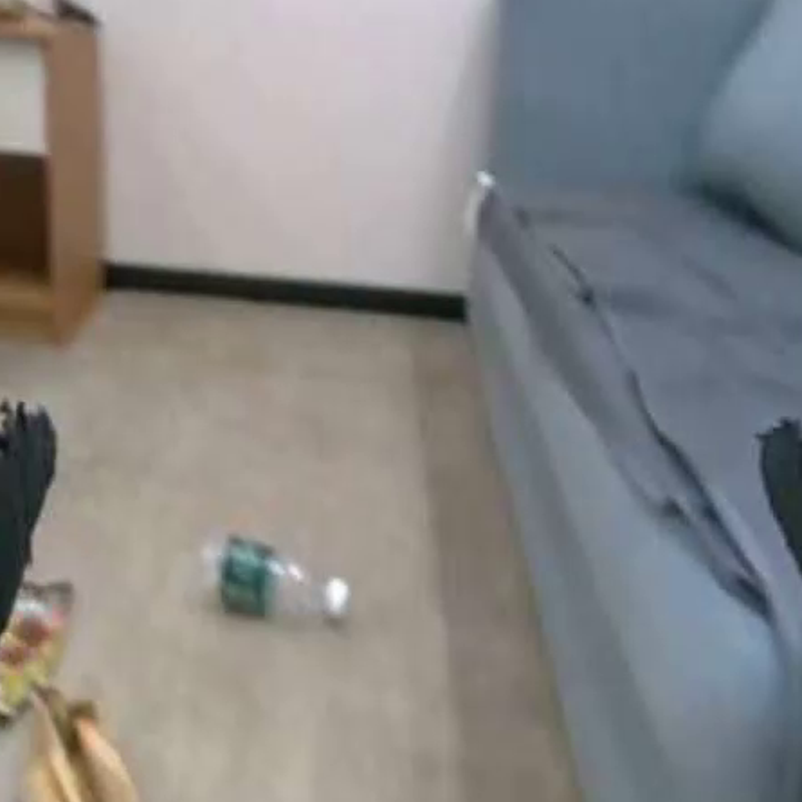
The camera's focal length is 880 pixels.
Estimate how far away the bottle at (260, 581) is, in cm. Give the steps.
Actual size ~ 17.1 cm
Endpoints: (206, 567), (349, 606)
Apparent size = sqrt((349 - 206)**2 + (606 - 567)**2) = 148 px
Distance = focal length * actual size / apparent size = 880 * 17.1 / 148 = 101.7 cm
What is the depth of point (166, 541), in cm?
115.9
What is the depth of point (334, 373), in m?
1.66
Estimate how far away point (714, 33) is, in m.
1.64
